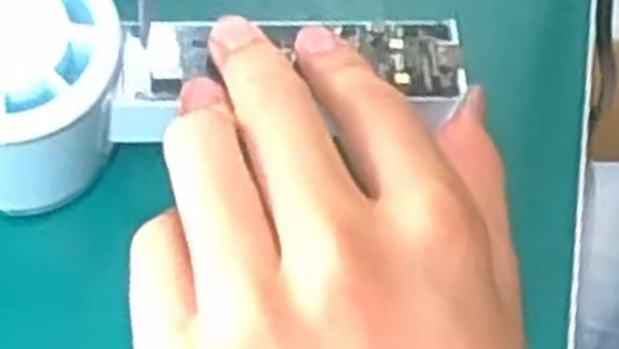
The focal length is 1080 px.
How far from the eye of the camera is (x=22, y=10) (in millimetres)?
270

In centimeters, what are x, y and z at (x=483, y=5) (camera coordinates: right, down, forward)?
(5.6, -5.5, 34.9)

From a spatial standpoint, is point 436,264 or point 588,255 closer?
point 436,264

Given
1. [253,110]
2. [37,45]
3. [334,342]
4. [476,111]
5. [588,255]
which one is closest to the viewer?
[334,342]

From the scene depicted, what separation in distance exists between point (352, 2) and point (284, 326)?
0.527 ft

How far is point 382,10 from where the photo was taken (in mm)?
350

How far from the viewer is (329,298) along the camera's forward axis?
0.708 ft

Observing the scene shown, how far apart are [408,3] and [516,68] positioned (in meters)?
0.04

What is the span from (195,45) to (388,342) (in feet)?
0.36

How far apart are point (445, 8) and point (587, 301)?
26.7 centimetres

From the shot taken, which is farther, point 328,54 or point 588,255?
point 588,255

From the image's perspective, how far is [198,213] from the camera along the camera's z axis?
0.760 ft

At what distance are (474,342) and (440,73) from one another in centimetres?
9.4

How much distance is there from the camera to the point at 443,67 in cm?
29.9

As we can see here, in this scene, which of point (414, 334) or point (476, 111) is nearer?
point (414, 334)

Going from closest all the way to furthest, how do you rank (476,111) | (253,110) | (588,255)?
(253,110), (476,111), (588,255)

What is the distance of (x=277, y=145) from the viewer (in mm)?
235

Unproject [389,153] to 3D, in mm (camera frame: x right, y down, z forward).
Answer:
(17, -5, 236)

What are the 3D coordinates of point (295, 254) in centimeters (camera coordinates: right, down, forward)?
(-0.3, 1.6, 22.0)

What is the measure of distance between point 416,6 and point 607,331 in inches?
10.31

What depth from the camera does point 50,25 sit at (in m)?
0.27

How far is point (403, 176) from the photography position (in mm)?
230

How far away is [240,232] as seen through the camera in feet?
0.74
